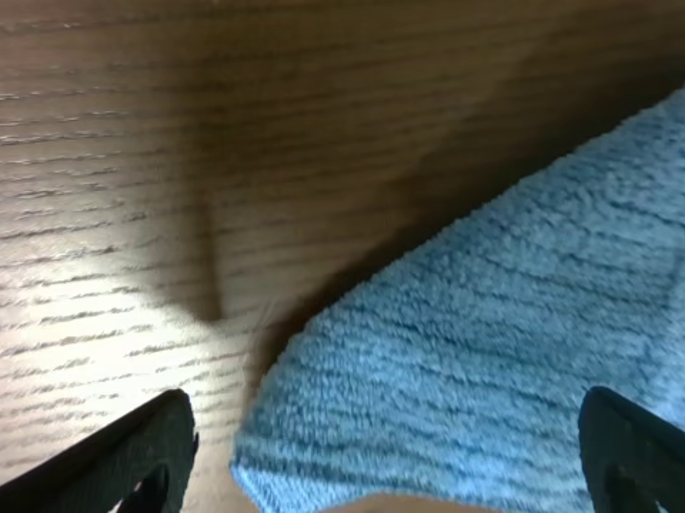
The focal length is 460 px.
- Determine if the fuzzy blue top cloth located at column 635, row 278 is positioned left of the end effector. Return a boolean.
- false
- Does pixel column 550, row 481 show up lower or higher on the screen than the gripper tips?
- lower
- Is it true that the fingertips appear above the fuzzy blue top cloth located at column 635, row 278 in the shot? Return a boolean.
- false
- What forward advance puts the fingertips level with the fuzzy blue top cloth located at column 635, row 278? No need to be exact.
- 27 mm
